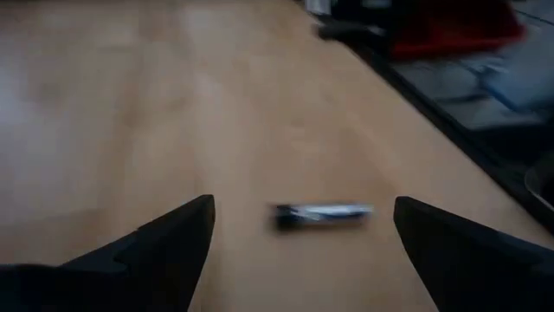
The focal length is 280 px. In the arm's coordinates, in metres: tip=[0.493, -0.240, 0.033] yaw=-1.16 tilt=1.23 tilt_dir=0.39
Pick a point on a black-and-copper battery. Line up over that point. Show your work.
Black-and-copper battery: pixel (295, 216)
Going straight down, the gripper lands at: (299, 242)
Gap right in the image: about -0.002 m
Gap up in the image: about 0.010 m
Image right, in the arm's axes = (cos(yaw), sin(yaw)) = (cos(-1.16), sin(-1.16)) = (0.399, -0.917)
Image up, in the arm's axes = (-sin(yaw), cos(yaw)) = (0.917, 0.399)
Move = gap right * image right + gap up * image up = -0.002 * (0.399, -0.917) + 0.010 * (0.917, 0.399) = (0.008, 0.006) m
Target = tip + move = (0.493, -0.240) + (0.008, 0.006) = (0.501, -0.234) m
Distance to move = sqrt(0.008^2 + 0.006^2) = 0.010 m
Lined up already (within 0.02 m)? 0.010 < 0.02, so yes
